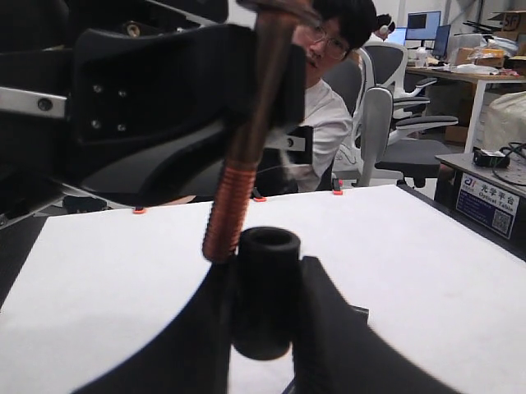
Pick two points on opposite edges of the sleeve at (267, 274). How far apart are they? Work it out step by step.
Real size ≈ 3.5 cm
Edges: (260, 360), (272, 226)
Size in pixels = sqrt((272 - 260)^2 + (360 - 226)^2) = 135 px
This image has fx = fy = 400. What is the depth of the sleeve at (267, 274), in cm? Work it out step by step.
Depth = focal length * real size / size in pixels = 400 * 3.5 / 135 = 10.4 cm
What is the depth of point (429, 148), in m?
2.208
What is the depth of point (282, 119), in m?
0.100
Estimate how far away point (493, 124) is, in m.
2.917
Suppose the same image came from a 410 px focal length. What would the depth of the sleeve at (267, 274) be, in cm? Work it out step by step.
Depth = focal length * real size / size in pixels = 410 * 3.5 / 135 = 10.6 cm
